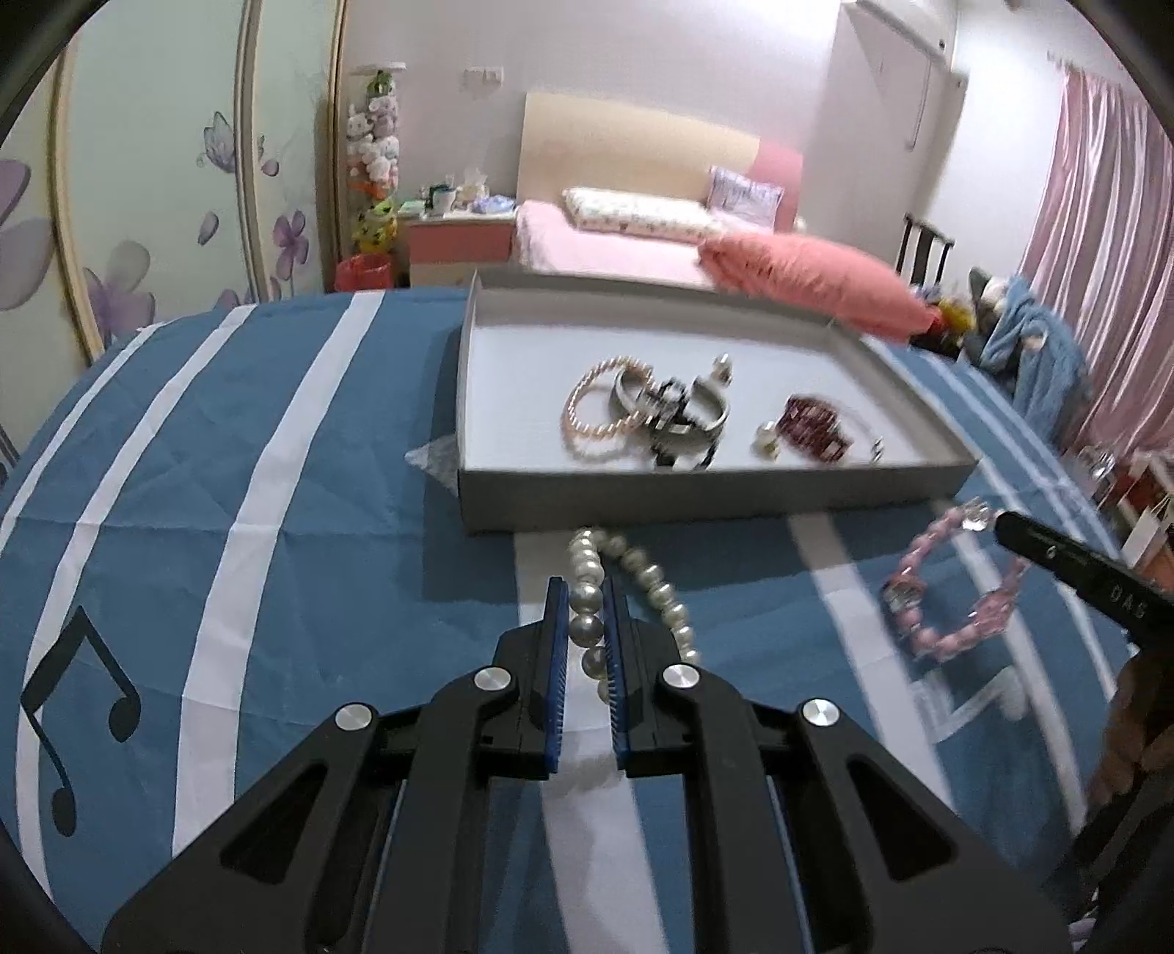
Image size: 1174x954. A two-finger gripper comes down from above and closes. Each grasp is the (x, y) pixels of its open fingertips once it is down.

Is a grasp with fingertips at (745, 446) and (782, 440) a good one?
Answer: Yes

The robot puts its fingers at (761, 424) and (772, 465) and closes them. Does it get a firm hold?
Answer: Yes

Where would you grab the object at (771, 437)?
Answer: [[744, 446], [784, 440]]

